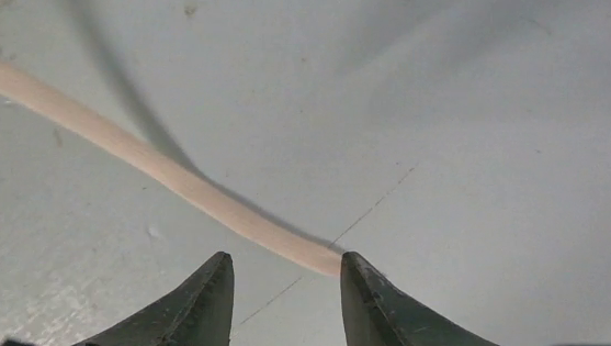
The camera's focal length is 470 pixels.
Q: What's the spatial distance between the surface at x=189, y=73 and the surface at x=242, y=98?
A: 2.3 centimetres
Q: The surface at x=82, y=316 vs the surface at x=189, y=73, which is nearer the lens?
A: the surface at x=189, y=73
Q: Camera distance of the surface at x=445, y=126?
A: 20.1 centimetres
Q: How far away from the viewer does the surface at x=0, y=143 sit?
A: 19.5 centimetres
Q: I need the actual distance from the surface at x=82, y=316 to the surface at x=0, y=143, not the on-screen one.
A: 9.1 centimetres
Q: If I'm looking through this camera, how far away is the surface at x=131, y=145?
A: 19.8 centimetres
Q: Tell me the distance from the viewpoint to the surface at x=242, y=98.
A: 19.3 centimetres
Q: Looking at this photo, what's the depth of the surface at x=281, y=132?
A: 19.9 centimetres
